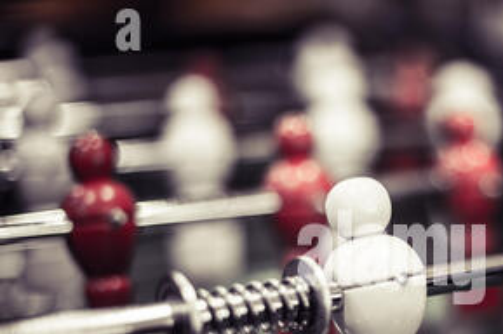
(1) What's the depth of the white foosball player figure at column 382, row 327 in this frame? A rough figure will do.
Solution: ~57 centimetres
(2) Please compute the straight-line distance between the red foosball player figure at column 103, row 251 and the white foosball player figure at column 382, row 327. A rough figure will do.
Solution: ~16 centimetres
(3) What is the true 3D distance from the coiled metal spring at column 254, row 308 to point column 49, row 300? A rough figure will do.
Solution: ~31 centimetres
(4) what's the real distance point column 11, row 157 to point column 159, row 211
A rough figure will do.
Solution: ~14 centimetres
